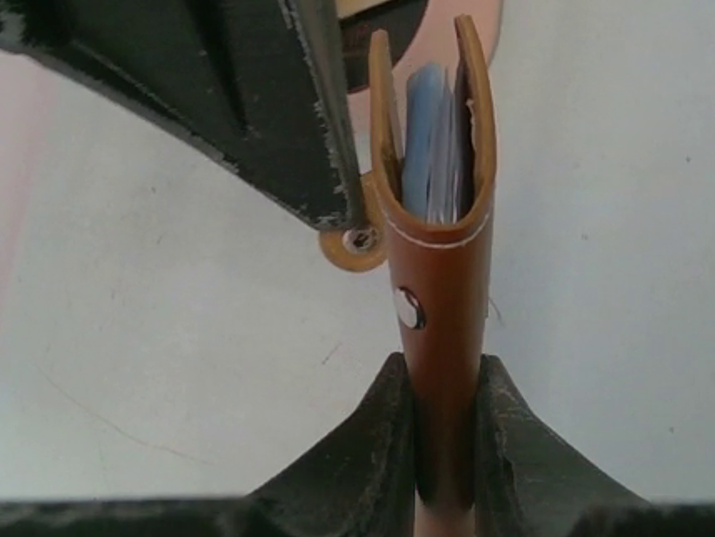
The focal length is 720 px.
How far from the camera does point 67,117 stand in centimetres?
60.9

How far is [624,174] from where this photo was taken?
0.23 meters

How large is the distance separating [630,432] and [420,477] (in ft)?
0.37

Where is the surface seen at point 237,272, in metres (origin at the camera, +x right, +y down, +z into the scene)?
(-0.062, 0.002, 0.392)

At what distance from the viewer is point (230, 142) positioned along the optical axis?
0.571ft

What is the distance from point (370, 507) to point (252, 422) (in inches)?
11.75

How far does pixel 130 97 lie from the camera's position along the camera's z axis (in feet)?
0.55

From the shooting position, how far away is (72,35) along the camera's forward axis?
0.16m

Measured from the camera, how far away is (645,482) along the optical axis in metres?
0.21

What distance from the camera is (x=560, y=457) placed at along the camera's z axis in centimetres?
8.7

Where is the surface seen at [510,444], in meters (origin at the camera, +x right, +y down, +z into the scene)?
(0.020, 0.023, 0.092)

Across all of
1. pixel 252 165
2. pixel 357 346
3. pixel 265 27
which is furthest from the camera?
pixel 357 346

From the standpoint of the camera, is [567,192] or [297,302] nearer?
[567,192]

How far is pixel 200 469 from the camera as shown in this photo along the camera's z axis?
1.273ft

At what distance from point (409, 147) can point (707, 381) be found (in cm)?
14.0

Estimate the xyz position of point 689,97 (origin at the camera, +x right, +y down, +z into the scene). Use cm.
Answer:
(10.5, -5.5, 21.6)

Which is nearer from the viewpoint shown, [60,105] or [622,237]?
[622,237]

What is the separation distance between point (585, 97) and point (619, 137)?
0.85 inches

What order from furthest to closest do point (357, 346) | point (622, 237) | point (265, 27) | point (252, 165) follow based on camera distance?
1. point (357, 346)
2. point (622, 237)
3. point (252, 165)
4. point (265, 27)

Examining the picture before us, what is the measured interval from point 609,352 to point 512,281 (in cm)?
4.7

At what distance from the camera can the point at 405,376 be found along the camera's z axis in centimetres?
12.5

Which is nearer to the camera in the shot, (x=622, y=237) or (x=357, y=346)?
(x=622, y=237)
